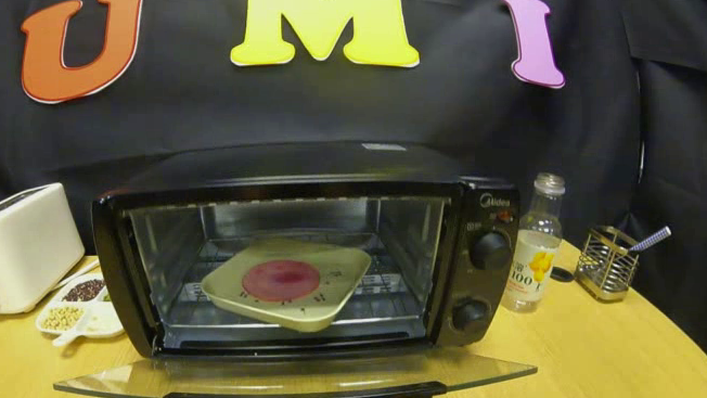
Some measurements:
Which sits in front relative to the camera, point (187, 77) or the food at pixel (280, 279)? food at pixel (280, 279)
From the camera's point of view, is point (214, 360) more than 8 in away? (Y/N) Y
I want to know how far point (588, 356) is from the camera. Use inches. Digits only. 12
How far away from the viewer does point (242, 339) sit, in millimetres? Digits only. 269
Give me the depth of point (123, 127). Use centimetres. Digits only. 50
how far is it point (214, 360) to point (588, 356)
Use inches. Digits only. 16
